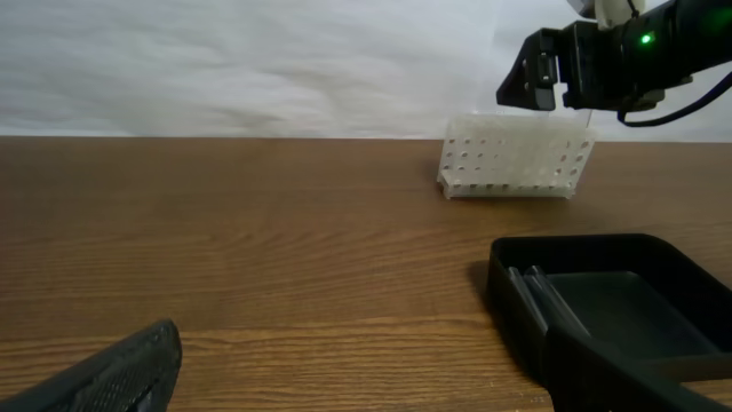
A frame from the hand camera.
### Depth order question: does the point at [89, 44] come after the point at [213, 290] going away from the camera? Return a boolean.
true

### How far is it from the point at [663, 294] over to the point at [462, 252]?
0.188 m

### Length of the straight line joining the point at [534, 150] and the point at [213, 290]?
0.397 m

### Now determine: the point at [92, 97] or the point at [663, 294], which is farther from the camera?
the point at [92, 97]

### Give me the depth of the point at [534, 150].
0.458 m

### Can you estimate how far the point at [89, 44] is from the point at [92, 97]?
0.078 m

